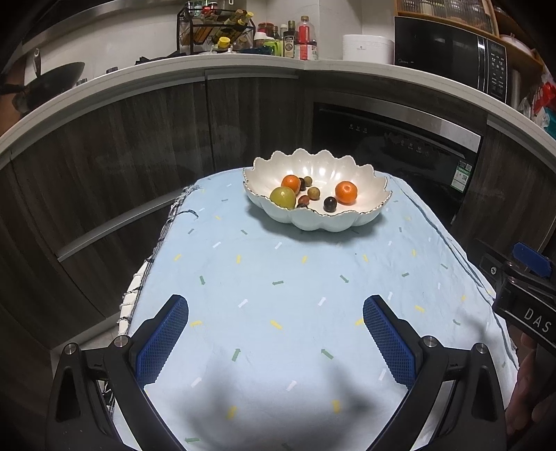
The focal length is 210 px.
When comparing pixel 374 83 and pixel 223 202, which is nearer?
pixel 223 202

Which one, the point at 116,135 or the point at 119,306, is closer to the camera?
the point at 116,135

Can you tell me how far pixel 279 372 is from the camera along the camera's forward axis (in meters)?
0.183

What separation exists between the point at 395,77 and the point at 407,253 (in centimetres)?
47.6

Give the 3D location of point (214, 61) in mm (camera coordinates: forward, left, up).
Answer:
(407, 161, 466)

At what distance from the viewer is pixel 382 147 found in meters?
0.568

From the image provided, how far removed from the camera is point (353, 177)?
45.3 cm

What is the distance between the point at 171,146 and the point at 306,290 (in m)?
0.506

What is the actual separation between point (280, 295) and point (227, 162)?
0.522m

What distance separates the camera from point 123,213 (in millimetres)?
488

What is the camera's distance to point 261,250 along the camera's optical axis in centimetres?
32.4

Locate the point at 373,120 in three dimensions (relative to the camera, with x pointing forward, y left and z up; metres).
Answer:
(0.543, -0.304, 0.360)

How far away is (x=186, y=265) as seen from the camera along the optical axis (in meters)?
0.293

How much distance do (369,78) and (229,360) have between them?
74.8 centimetres

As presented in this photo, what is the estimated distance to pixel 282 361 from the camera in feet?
0.632

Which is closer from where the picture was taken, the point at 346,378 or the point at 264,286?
the point at 346,378

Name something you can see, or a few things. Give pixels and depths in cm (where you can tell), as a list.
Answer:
- built-in appliance [396, 149]: 53.0 cm
- yellow-green fruit [282, 197]: 36.3 cm
- white scalloped bowl [347, 166]: 46.5 cm
- wok [52, 74]

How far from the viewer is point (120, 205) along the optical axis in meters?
0.471
